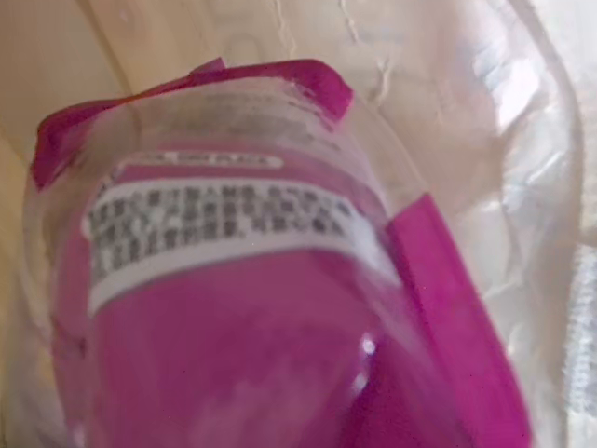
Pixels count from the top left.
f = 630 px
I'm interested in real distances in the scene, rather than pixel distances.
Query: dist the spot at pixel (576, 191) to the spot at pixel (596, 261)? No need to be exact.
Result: 15 mm
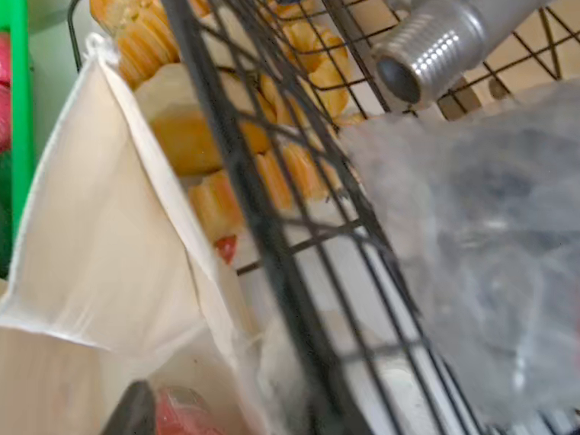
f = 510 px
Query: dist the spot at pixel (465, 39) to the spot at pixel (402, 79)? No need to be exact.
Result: 17 mm
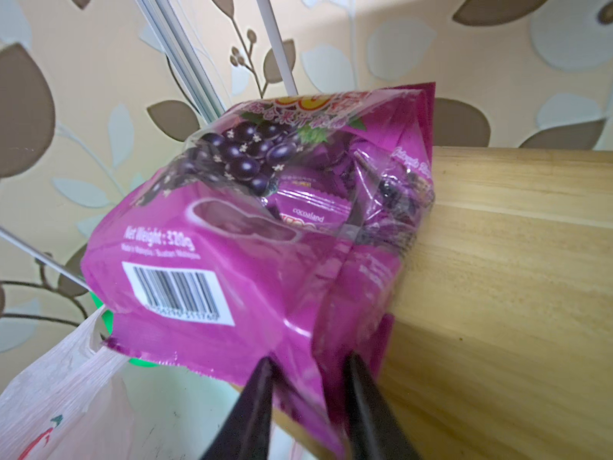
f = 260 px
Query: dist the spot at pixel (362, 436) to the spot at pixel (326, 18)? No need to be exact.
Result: 401 mm
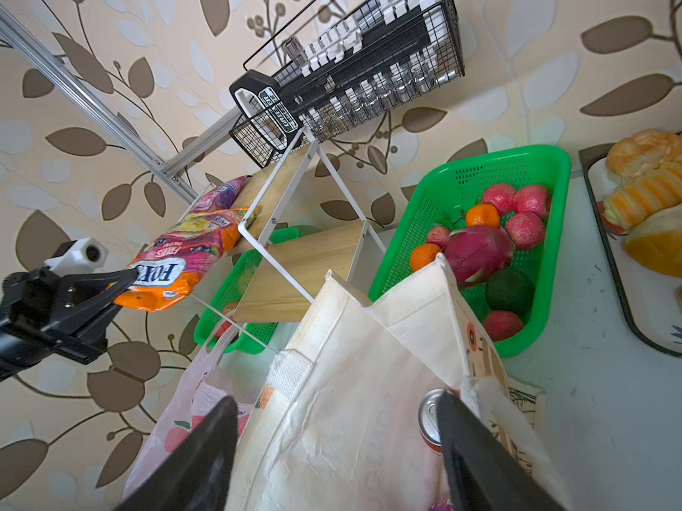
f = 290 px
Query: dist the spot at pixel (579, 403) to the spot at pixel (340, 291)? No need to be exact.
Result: 327 mm
